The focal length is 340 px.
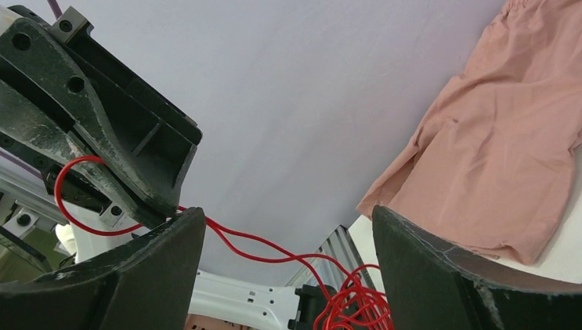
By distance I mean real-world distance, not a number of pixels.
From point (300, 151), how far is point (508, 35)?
433 millimetres

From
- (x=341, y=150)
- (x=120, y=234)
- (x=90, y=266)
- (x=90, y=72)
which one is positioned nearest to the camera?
(x=90, y=266)

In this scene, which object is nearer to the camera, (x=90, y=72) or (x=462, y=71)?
(x=90, y=72)

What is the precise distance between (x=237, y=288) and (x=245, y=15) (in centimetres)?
46.9

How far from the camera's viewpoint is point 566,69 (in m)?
0.48

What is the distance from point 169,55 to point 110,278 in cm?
62.9

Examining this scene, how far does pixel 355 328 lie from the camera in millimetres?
470

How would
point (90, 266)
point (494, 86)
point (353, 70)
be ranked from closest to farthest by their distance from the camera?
1. point (90, 266)
2. point (494, 86)
3. point (353, 70)

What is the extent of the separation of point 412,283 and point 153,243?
0.08 metres

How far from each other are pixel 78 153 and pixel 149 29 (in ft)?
1.81

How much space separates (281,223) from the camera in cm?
78.7

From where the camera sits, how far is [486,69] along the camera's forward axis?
0.60 m

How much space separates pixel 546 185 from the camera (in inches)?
16.54

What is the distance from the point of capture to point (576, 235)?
373 millimetres

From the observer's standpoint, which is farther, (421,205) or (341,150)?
(341,150)

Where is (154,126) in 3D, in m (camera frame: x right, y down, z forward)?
(-0.074, -0.021, 0.184)

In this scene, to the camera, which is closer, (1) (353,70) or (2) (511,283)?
(2) (511,283)

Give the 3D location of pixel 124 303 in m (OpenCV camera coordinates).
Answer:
(-0.038, 0.032, 0.077)

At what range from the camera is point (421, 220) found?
1.875 ft

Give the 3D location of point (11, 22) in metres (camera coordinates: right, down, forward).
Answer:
(-0.145, -0.074, 0.175)

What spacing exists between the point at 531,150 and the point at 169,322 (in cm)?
51.0

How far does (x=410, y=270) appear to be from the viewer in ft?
0.33

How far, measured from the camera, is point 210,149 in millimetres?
704
